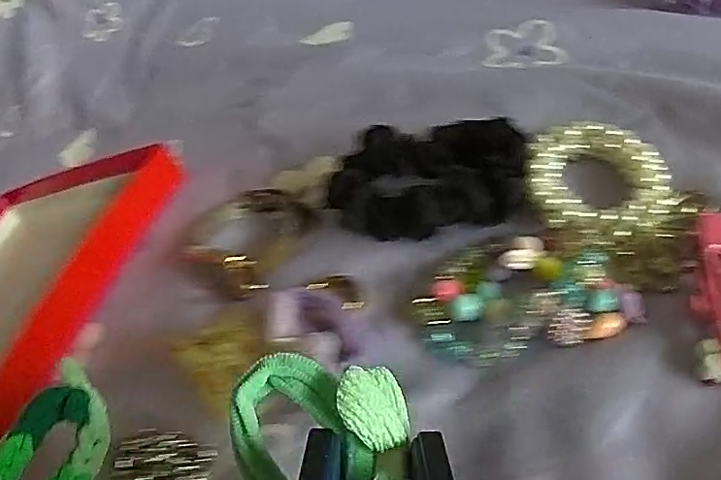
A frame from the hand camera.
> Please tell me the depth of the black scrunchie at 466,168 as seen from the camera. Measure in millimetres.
230 mm
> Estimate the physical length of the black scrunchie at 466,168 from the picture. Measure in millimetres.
82 mm
